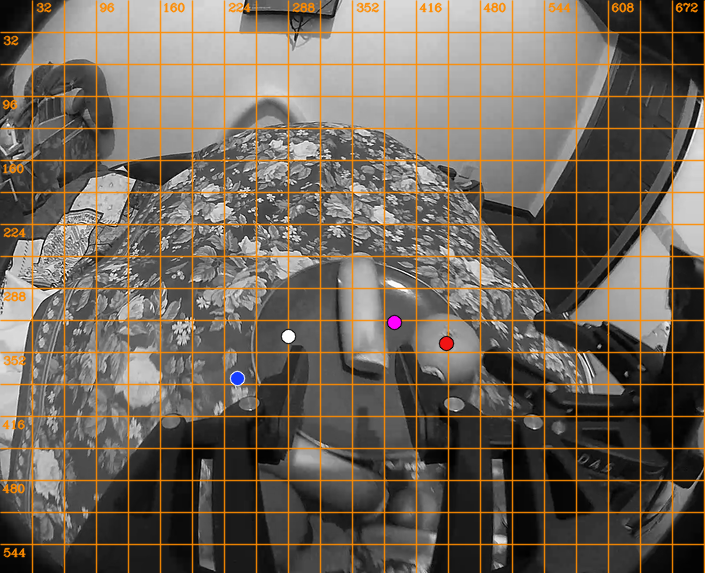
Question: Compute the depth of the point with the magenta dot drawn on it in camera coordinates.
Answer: 9.9 inches.

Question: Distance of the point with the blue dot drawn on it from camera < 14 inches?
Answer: Yes.

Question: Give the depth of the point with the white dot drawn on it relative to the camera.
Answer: 8.6 inches.

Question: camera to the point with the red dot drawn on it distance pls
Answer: 7.6 inches.

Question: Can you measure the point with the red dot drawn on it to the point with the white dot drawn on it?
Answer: 5.0 inches.

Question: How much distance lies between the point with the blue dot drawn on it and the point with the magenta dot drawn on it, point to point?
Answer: 5.8 inches.

